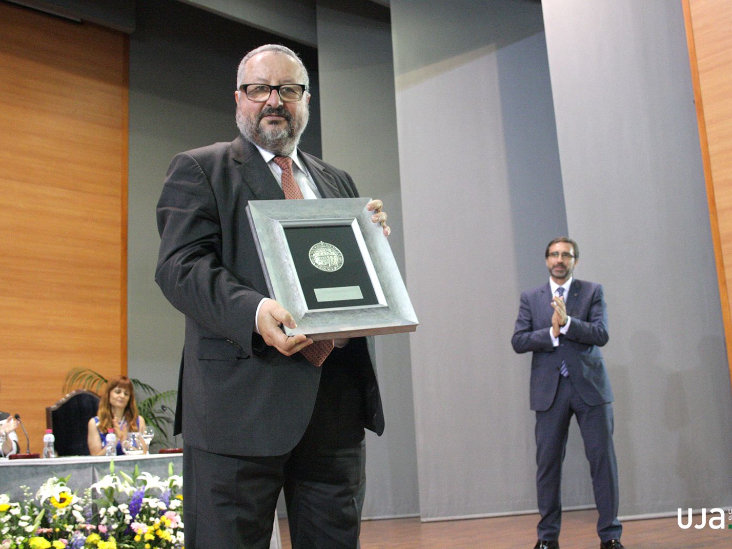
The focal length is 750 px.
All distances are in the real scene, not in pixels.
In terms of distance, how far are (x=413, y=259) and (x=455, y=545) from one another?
2.28 meters

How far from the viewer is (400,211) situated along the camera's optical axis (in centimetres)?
628

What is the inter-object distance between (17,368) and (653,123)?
4.91 metres

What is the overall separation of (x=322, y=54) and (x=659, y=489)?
4.43 m

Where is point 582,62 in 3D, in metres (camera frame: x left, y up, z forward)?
(-1.40, 1.37, 4.80)

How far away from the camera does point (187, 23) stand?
720cm

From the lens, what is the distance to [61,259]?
20.2 feet

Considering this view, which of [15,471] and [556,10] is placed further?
[556,10]

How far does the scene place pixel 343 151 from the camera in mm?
6341

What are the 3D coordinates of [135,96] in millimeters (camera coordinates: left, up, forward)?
(2096, 1615, 6821)

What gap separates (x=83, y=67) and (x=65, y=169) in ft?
3.10

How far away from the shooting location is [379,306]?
1279 mm

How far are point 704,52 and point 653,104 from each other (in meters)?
0.43

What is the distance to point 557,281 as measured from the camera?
3.95 meters

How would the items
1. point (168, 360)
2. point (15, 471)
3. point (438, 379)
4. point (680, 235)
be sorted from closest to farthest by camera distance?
point (15, 471) → point (680, 235) → point (438, 379) → point (168, 360)

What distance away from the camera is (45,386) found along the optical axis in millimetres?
5916

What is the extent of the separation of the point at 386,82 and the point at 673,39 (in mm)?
2579

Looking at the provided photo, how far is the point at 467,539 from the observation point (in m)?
4.13

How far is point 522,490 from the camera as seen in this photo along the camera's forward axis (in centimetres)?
528

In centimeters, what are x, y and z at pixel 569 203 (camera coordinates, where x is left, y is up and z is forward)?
(-129, 45, 470)

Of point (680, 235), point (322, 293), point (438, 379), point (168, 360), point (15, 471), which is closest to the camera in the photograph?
point (322, 293)

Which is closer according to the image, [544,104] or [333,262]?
[333,262]

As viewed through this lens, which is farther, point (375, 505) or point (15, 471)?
point (375, 505)
